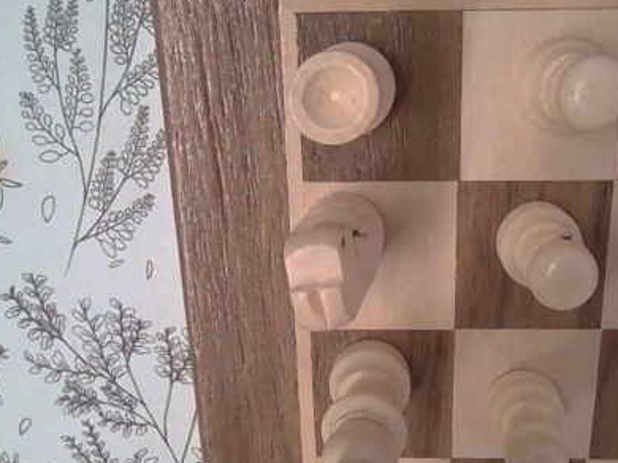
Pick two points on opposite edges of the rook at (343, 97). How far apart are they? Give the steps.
Actual size ~ 1.3 cm
Edges: (320, 51), (362, 136)
Size in pixels = sqrt((362 - 320)**2 + (136 - 51)**2) = 95 px
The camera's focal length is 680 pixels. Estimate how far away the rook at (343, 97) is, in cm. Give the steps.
Distance from the camera = focal length * actual size / size in pixels = 680 * 1.3 / 95 = 9.3 cm
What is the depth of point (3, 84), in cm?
15.3
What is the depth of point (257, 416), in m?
0.150
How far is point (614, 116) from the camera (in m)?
0.101
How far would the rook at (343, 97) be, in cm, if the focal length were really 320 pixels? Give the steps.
Distance from the camera = focal length * actual size / size in pixels = 320 * 1.3 / 95 = 4.4 cm
